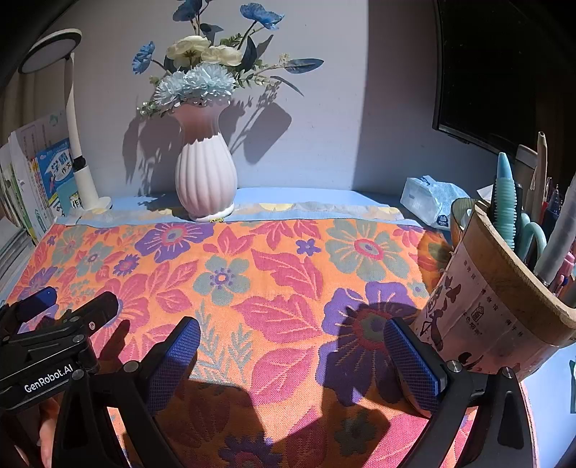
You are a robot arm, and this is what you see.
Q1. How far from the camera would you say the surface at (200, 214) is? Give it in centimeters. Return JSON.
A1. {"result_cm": 29.4}

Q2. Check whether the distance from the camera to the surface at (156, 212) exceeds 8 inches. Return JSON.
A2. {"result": true}

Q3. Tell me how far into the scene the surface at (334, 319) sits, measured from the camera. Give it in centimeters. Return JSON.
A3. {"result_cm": 17.8}

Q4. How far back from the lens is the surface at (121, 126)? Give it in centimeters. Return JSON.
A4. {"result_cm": 31.6}

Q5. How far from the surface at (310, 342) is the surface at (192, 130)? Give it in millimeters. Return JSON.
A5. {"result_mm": 279}

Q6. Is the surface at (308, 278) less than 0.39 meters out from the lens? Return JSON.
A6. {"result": true}

